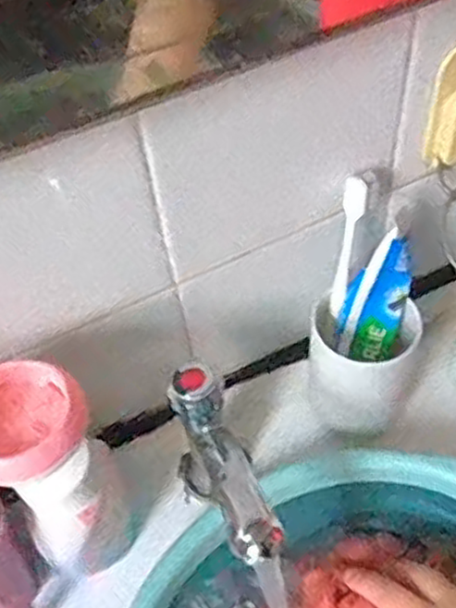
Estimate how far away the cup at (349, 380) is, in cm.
50.3
